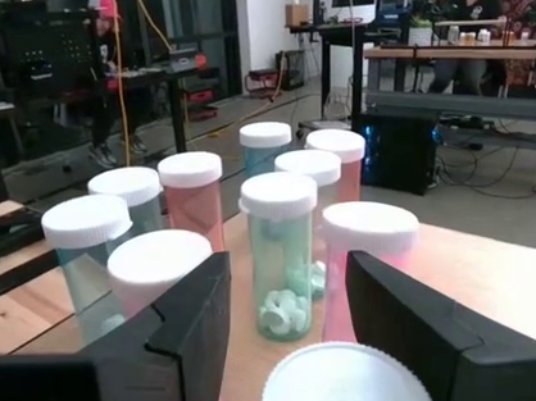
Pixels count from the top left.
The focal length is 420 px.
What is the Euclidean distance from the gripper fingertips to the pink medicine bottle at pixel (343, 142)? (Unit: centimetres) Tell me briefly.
The pink medicine bottle at pixel (343, 142) sits 9.3 centimetres from the gripper's fingertips.

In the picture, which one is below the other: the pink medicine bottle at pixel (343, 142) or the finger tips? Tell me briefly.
In the picture, the finger tips are below the pink medicine bottle at pixel (343, 142).

